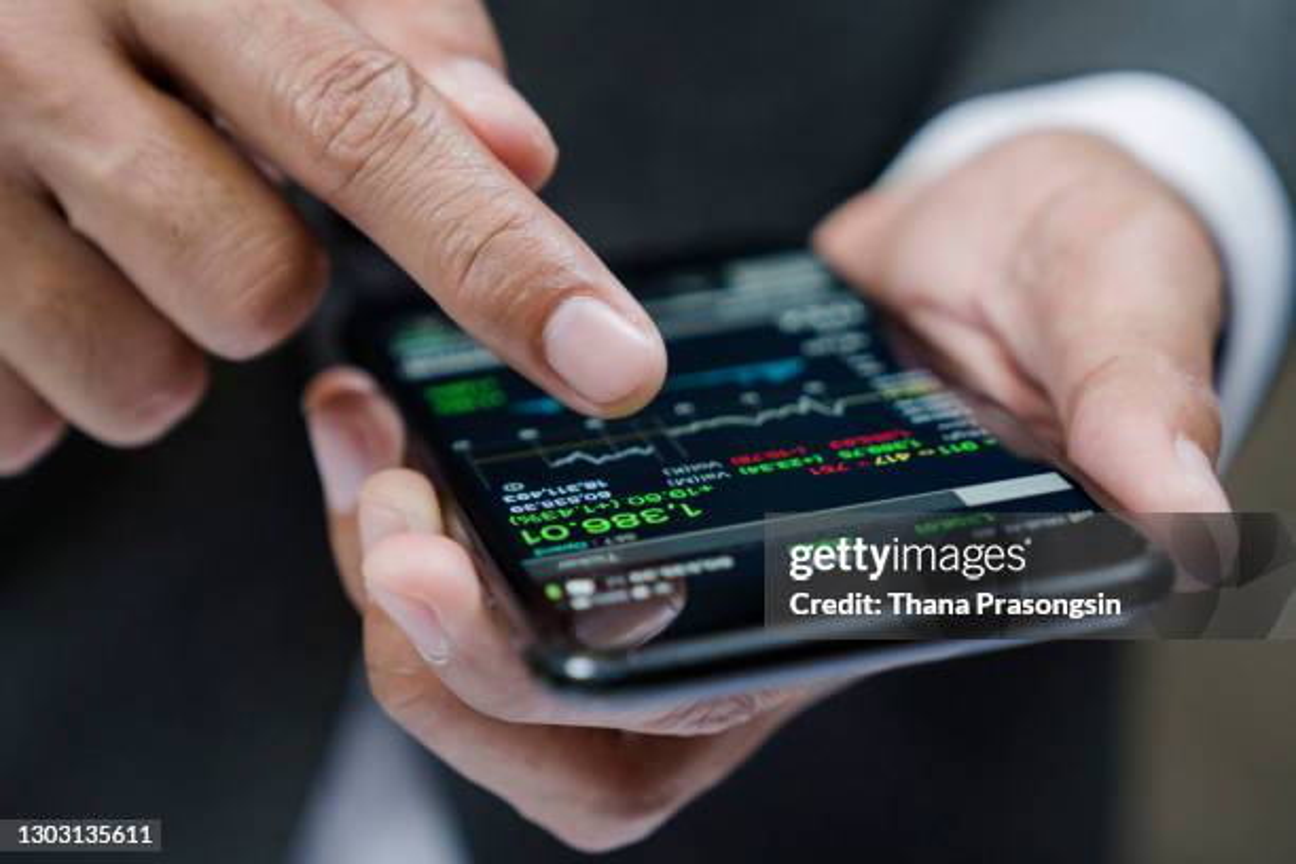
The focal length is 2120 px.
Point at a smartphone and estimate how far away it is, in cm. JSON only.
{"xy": [721, 479], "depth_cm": 26.0}
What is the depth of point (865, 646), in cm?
22.6
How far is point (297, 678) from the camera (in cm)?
36.7
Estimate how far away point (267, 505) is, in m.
0.358
